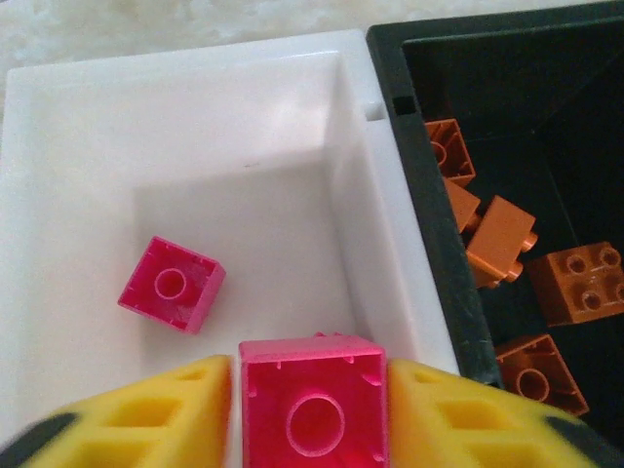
If someone slid the held pink brick @ (x=314, y=420) over to the resting pink brick @ (x=173, y=283), would it travel up or down in the frame?
[a] down
[b] up
[b] up

Considering only straight-line distance, is the black tray @ (x=429, y=224) more than 3 centimetres from the gripper's fingertips?
[a] No
[b] Yes
[b] Yes

Could you check whether the orange bricks @ (x=499, y=237) is right or left of the gripper in this image?
[a] left
[b] right
[b] right

Would you say the claw sits to the right of the resting pink brick @ (x=173, y=283)?
[a] No
[b] Yes
[b] Yes

in this photo, which way does the black tray @ (x=429, y=224) have to slide to end up at the held pink brick @ (x=314, y=420): right or left?
[a] left
[b] right
[a] left

Judging by depth from the camera, is the resting pink brick @ (x=173, y=283) farther or closer than the held pink brick @ (x=314, y=420)?
[a] closer
[b] farther
[b] farther

